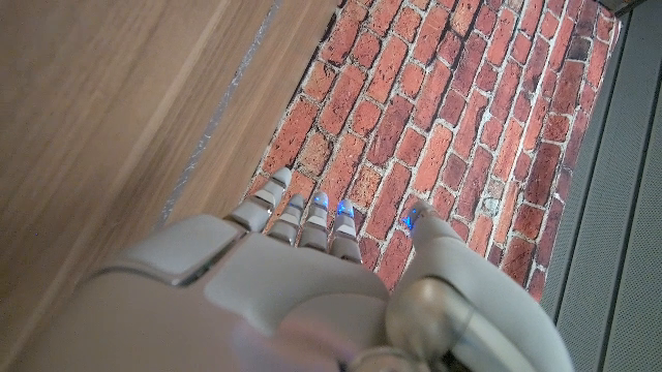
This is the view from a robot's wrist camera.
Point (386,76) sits 23.4 inches from the camera.
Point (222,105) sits 10.5 inches from the camera.
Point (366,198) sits 21.7 inches from the camera.
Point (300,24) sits 15.5 inches from the camera.
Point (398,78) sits 23.6 inches from the camera.
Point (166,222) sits 10.3 inches from the camera.
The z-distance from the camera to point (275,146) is 20.8 inches.
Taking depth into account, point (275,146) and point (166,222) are 11.9 inches apart.
